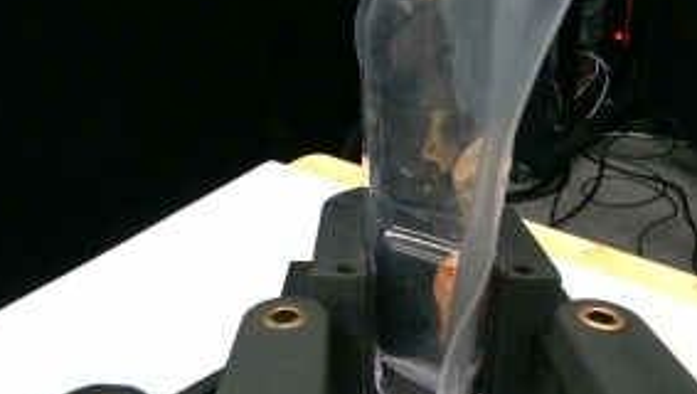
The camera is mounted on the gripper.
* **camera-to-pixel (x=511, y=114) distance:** 0.068 m
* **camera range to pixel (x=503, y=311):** 0.077 m
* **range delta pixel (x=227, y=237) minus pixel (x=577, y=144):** -1.261 m
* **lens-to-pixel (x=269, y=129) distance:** 1.352 m
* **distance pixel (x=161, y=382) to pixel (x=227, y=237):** 0.154 m
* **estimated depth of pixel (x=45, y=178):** 1.040 m
